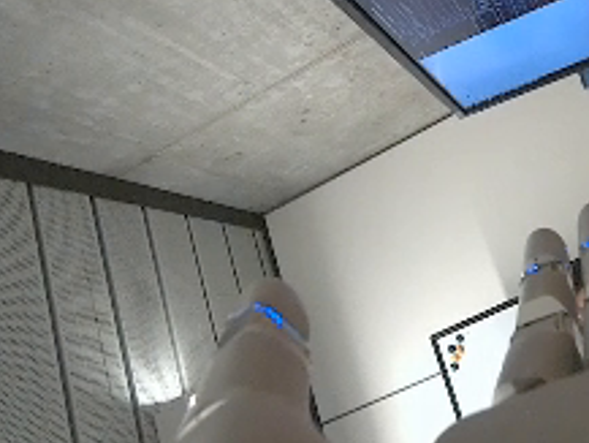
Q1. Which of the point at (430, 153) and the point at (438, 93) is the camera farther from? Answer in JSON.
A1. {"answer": "point at (430, 153)"}

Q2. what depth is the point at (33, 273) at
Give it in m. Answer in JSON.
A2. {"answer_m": 1.85}

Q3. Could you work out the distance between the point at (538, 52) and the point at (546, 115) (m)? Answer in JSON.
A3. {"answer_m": 1.24}

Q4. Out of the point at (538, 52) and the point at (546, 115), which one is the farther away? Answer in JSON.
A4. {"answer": "point at (546, 115)"}

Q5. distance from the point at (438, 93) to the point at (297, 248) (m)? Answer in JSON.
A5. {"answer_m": 1.56}

